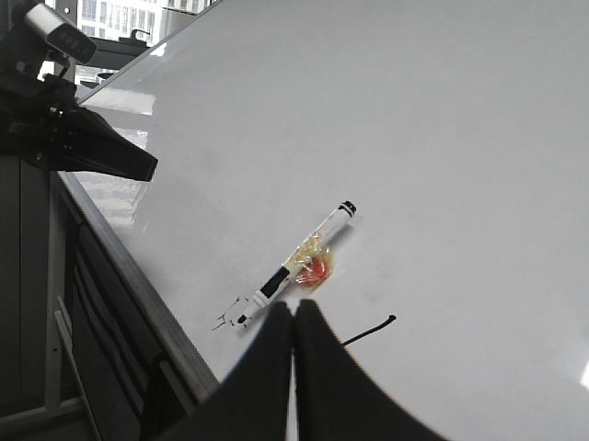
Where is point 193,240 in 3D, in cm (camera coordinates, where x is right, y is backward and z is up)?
(-11.4, -49.1, -3.2)

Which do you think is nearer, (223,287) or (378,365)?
(378,365)

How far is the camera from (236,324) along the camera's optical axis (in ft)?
1.286

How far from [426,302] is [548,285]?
0.081 m

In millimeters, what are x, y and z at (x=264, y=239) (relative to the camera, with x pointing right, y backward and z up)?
(-33, -446, -28)

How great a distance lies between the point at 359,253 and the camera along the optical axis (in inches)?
15.29

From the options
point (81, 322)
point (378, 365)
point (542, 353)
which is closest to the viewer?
point (542, 353)

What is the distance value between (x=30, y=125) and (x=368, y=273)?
0.923 feet

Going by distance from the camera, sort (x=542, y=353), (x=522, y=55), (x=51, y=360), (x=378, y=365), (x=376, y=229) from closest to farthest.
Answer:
(x=542, y=353) → (x=378, y=365) → (x=376, y=229) → (x=522, y=55) → (x=51, y=360)

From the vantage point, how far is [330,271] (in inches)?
15.31

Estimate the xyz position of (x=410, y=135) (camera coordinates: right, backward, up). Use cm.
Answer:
(11.2, -44.9, 7.5)

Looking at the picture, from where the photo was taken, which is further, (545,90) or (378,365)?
(545,90)

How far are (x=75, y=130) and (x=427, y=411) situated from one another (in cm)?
32.0

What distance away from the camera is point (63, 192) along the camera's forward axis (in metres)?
0.693

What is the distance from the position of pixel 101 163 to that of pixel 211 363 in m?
0.184

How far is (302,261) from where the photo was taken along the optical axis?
0.392 metres

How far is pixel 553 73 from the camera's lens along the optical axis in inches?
16.43

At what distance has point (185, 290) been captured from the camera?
0.443 meters

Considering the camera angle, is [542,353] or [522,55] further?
[522,55]

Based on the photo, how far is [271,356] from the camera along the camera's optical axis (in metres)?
0.084

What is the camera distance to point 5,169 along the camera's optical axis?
93.2 cm

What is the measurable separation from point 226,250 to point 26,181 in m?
0.720

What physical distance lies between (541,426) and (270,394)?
25.4 centimetres
